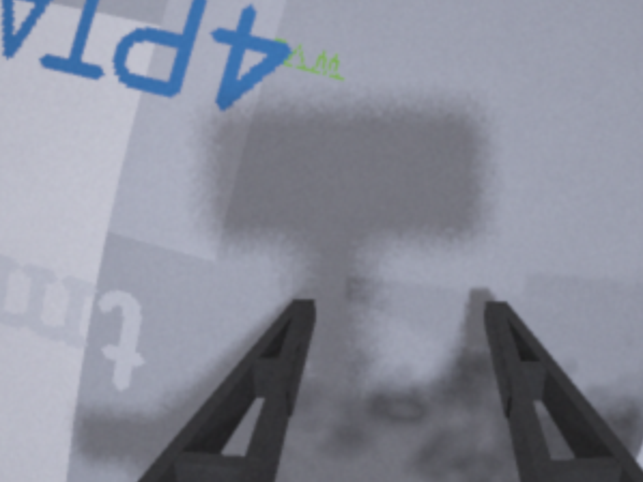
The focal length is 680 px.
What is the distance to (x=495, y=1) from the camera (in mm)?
129

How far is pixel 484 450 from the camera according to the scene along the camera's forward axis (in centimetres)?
13.8

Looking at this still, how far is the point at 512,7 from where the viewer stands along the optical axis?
0.129 m

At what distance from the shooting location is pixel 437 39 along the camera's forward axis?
0.130 meters

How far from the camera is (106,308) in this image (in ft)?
0.452
